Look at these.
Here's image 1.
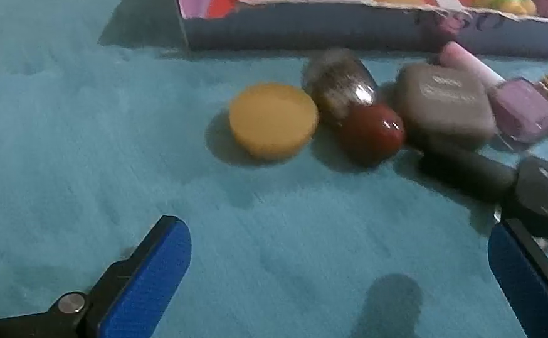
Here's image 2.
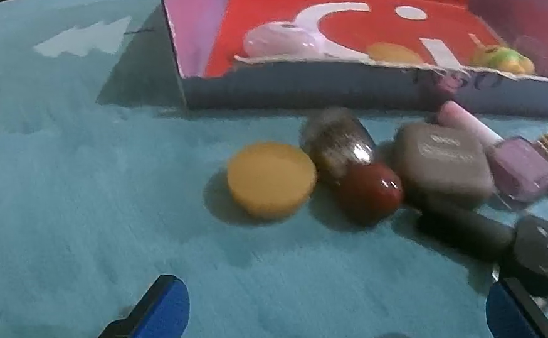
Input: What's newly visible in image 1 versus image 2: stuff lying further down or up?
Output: down
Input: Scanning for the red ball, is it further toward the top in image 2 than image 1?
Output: no
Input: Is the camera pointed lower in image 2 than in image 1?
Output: no
